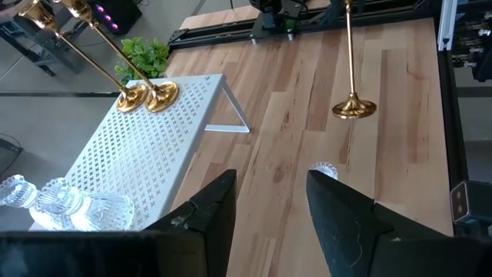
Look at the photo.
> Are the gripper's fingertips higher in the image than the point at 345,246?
yes
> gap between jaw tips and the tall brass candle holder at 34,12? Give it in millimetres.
approx. 403 millimeters
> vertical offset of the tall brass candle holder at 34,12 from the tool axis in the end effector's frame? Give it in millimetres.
103 millimeters up
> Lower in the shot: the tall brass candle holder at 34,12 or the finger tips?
the finger tips
